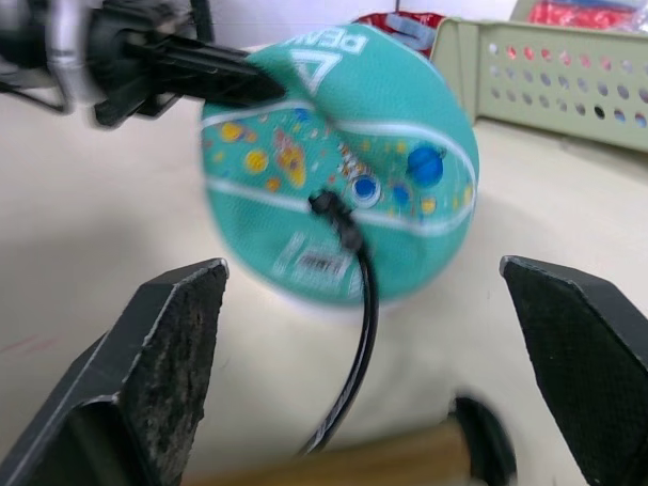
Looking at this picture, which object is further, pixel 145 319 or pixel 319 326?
pixel 319 326

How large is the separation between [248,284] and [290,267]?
0.215 ft

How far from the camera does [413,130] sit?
20.2cm

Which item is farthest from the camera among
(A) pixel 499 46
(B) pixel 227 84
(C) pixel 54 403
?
(A) pixel 499 46

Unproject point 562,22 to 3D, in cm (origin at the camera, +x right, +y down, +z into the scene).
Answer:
(30.9, -28.6, 53.6)

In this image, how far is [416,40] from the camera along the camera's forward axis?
655 mm

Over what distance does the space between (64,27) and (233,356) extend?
0.204m

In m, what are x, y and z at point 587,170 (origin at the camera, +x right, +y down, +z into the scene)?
(0.267, -0.074, 0.418)

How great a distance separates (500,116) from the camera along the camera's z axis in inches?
18.92

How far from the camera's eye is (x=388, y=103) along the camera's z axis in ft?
0.674

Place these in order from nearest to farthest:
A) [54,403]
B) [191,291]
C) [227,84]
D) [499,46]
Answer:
[54,403] < [191,291] < [227,84] < [499,46]

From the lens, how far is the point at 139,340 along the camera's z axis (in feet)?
0.203

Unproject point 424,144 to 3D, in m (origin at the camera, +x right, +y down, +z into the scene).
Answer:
(0.048, -0.047, 0.202)

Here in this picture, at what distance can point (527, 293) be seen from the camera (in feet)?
0.297

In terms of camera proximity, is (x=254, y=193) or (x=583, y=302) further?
(x=254, y=193)

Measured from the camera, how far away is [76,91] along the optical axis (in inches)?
9.08

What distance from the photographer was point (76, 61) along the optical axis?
0.222 meters

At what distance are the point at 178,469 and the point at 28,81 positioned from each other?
0.262 m

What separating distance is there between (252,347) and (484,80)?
1.298 ft

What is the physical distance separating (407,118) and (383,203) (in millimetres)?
46

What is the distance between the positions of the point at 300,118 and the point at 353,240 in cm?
8.0

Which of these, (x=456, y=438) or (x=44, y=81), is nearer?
(x=456, y=438)

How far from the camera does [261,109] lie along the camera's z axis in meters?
0.249
